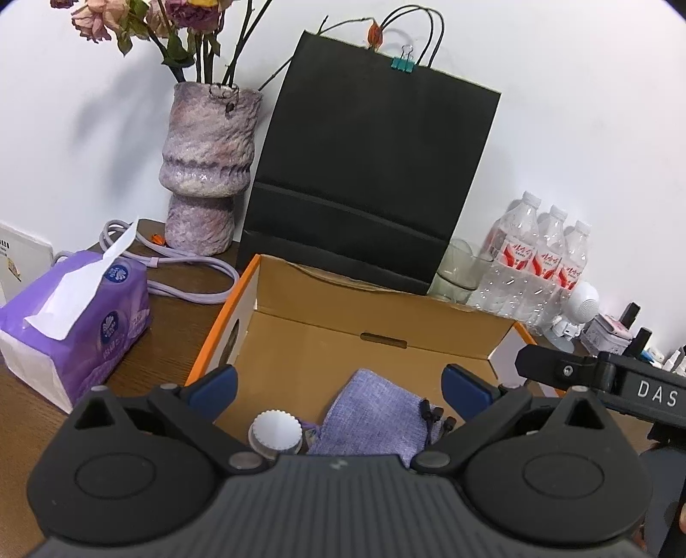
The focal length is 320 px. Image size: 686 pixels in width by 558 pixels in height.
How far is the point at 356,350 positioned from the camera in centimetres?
34.9

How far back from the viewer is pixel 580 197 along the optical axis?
0.436 metres

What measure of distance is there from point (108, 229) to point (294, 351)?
0.316 meters

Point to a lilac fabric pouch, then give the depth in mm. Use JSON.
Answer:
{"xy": [368, 416], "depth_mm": 253}

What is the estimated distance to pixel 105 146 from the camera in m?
0.447

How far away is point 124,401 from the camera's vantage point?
78 millimetres

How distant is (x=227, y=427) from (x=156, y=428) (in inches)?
6.29

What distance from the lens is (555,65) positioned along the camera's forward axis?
1.099ft

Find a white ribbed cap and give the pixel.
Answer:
(276, 432)

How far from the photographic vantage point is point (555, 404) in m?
0.078

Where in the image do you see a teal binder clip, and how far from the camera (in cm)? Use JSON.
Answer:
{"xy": [403, 62], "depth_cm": 30.4}

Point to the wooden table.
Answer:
(25,412)

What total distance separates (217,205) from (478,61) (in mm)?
441

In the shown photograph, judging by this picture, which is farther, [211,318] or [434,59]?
[434,59]

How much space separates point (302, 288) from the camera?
34.2cm

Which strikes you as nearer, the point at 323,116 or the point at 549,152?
the point at 323,116

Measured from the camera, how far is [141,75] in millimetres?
388

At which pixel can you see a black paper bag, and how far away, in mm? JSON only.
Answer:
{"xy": [368, 171], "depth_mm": 356}

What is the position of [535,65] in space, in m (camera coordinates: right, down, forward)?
(0.309, -0.353, 0.343)

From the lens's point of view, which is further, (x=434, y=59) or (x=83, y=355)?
(x=434, y=59)

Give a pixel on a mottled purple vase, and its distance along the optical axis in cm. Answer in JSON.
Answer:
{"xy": [210, 168], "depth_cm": 35.6}

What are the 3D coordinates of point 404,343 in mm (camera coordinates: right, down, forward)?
(76, 65, 374)

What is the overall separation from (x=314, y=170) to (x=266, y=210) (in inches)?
3.00
